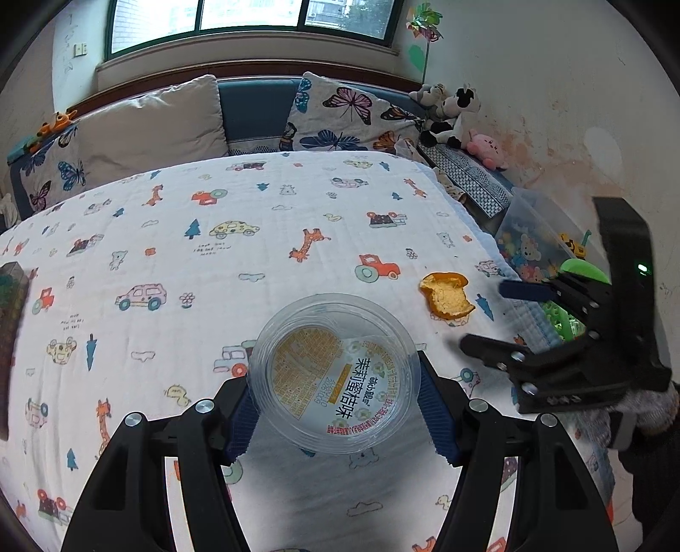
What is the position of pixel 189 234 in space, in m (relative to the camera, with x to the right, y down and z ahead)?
(-0.153, -0.055, 0.232)

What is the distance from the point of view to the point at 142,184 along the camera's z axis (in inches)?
10.96

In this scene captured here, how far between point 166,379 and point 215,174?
281 mm

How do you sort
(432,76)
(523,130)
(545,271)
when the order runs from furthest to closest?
(432,76), (523,130), (545,271)

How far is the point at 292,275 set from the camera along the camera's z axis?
0.22 meters

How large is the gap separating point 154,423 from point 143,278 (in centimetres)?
17.8

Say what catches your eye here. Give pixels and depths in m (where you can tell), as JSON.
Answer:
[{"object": "orange peel", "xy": [447, 296], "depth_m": 0.219}, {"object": "clear plastic cup", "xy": [335, 375]}, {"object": "patterned bed sheet", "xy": [213, 263], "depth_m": 0.215}, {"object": "basket", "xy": [562, 322], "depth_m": 0.231}]

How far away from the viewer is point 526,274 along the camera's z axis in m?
0.71

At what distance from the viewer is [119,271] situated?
18.7cm

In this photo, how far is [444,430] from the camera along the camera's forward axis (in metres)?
0.07

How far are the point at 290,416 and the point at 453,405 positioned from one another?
0.195ft

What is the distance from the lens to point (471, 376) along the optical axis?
0.19 metres

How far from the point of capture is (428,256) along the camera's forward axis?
27.2 centimetres

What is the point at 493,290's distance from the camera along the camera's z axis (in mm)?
260

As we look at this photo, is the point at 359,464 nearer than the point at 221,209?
Yes

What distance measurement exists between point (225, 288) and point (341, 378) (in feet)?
0.46

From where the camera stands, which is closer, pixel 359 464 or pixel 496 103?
pixel 359 464

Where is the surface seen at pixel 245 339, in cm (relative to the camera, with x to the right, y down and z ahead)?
(-6.7, 3.6, 17.8)
